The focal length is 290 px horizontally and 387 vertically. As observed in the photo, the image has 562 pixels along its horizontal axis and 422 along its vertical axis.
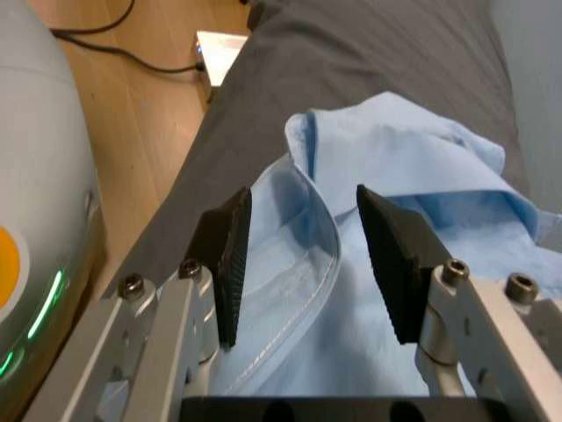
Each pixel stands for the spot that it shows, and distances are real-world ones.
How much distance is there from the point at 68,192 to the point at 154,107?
1.323 ft

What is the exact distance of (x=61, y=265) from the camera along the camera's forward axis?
32.1 cm

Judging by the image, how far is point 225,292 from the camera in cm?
9.5

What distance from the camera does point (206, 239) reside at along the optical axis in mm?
104

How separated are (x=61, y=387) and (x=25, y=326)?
0.309m

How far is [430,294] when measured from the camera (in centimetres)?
9.0

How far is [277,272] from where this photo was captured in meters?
0.160

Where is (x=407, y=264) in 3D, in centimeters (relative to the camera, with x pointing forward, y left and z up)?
(9.4, -4.3, -1.3)

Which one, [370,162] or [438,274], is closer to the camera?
[438,274]

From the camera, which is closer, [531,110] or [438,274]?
[438,274]

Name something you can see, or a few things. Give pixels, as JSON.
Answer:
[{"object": "blue shirt", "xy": [421, 202]}, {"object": "small white box", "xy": [220, 48]}]

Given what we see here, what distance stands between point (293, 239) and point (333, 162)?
0.050 m

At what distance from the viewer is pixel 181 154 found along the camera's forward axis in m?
0.673

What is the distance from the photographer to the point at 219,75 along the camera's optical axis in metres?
0.760

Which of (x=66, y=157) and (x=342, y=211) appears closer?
(x=342, y=211)

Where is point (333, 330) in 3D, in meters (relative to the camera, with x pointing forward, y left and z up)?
(0.155, -0.030, -0.048)

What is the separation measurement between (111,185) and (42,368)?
0.300 m

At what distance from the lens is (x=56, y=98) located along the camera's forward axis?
336 millimetres
